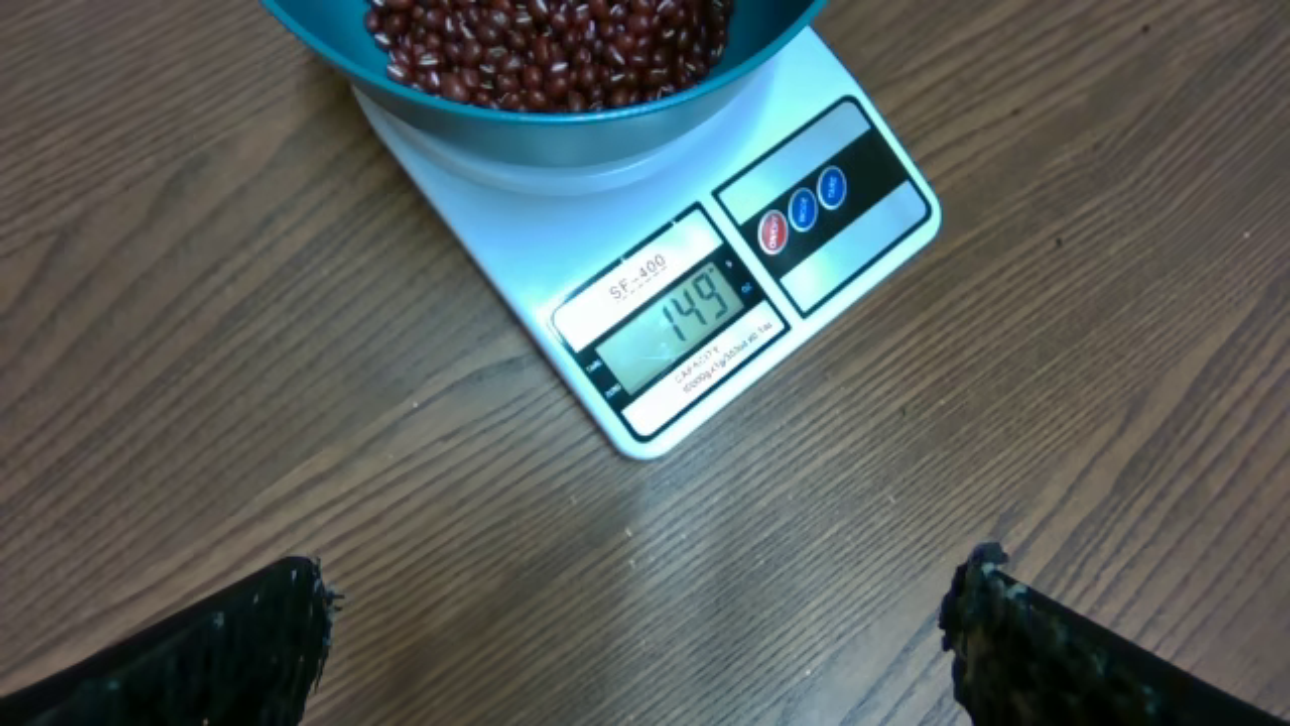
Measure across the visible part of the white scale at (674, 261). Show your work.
Physical span ~ 15.1 cm
Edges: (497, 285), (820, 40)
Span in the image = sqrt((820 - 497)**2 + (285 - 40)**2) = 405 px
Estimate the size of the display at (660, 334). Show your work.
Physical span ~ 5.2 cm
Edges: (611, 372), (728, 283)
Span in the image = sqrt((728 - 611)**2 + (372 - 283)**2) = 147 px
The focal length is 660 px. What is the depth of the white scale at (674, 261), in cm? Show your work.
Distance = focal length * physical span / span in the image = 660 * 15.1 / 405 = 24.6 cm
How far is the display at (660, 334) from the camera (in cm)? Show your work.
Distance = focal length * physical span / span in the image = 660 * 5.2 / 147 = 23.3 cm
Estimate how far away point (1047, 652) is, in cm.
7.5
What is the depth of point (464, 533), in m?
0.225
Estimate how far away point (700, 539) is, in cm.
23.3
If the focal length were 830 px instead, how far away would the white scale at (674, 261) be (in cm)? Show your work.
Distance = focal length * physical span / span in the image = 830 * 15.1 / 405 = 30.9 cm
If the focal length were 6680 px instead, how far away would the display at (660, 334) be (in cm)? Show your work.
Distance = focal length * physical span / span in the image = 6680 * 5.2 / 147 = 236.3 cm
